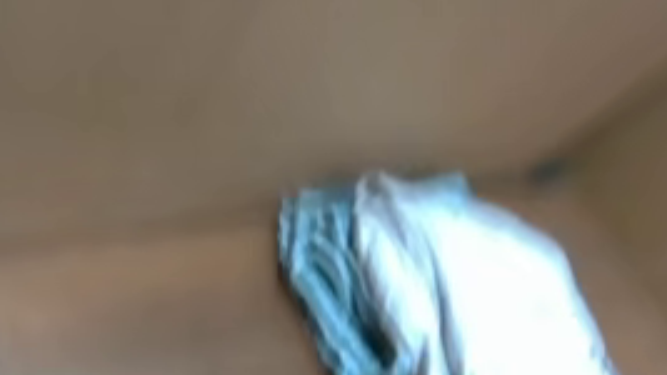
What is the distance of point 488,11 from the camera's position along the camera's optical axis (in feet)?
2.258

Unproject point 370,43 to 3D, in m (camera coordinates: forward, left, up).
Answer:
(0.648, -0.026, 0.108)

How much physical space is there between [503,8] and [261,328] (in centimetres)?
33.9

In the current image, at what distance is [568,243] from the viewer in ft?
3.511

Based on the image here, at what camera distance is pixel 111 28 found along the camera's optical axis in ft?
1.579

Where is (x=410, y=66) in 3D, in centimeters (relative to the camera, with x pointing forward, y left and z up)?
(71.5, -6.2, 10.0)

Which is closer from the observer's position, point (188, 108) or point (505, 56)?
point (188, 108)

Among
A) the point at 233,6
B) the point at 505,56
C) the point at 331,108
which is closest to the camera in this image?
the point at 233,6

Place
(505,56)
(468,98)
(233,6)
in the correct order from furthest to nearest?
(468,98) → (505,56) → (233,6)

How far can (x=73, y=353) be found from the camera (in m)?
0.616

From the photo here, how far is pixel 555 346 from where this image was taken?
817mm

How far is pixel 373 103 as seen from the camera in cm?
74.6

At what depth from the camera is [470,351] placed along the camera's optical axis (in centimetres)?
71.4

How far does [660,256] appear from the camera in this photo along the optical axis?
3.525ft

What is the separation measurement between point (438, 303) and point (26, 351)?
36.0 centimetres

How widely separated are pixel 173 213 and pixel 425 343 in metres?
0.258

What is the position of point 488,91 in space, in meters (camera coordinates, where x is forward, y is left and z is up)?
(0.843, -0.149, 0.092)

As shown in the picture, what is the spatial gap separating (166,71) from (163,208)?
0.211m

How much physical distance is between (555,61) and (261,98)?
355 mm

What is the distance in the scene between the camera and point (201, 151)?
66.8 cm

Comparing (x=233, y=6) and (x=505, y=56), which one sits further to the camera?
(x=505, y=56)

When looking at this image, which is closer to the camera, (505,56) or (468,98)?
(505,56)

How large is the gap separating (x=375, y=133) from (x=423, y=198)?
0.258ft
